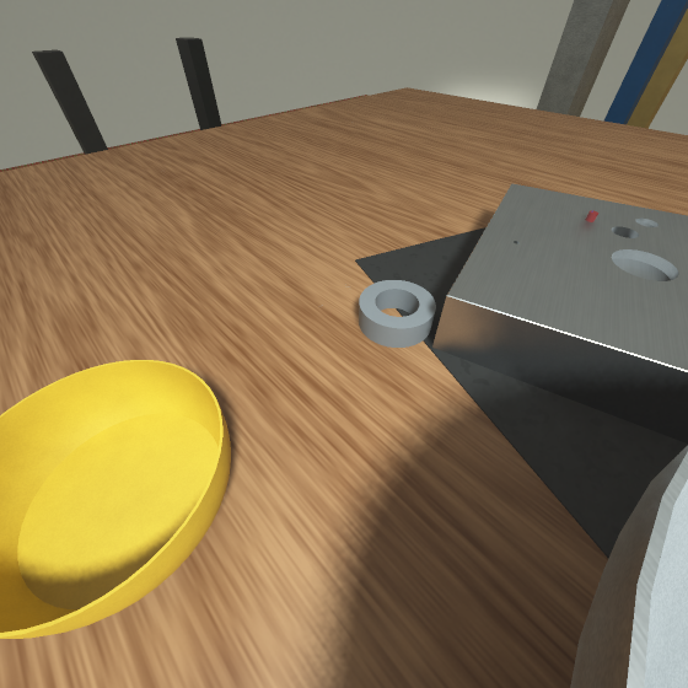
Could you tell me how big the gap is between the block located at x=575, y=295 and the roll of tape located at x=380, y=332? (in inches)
0.3
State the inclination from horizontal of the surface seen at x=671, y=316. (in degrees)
0
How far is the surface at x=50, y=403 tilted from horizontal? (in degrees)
87
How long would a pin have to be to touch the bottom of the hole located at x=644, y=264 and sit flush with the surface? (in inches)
0.3
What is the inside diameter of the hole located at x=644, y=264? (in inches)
1.5
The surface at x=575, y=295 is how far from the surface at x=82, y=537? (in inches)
11.3
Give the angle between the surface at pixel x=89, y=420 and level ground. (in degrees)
66
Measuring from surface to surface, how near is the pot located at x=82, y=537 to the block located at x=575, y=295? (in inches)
5.6
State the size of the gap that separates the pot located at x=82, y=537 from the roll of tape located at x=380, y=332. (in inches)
4.4
